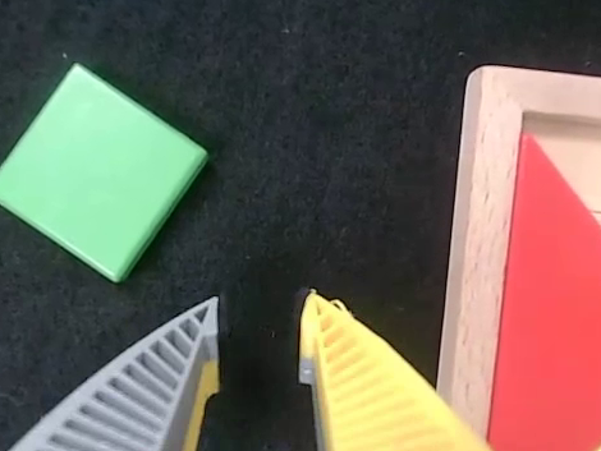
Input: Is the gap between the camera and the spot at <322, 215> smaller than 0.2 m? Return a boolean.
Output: true
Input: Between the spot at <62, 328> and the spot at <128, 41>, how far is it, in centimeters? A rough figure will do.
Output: 7
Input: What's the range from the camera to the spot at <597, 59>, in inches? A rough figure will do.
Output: 6
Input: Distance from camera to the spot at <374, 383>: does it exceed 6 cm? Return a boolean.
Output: true
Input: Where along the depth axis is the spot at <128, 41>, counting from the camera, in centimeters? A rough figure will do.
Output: 13
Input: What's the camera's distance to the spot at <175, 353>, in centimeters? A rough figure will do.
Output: 11
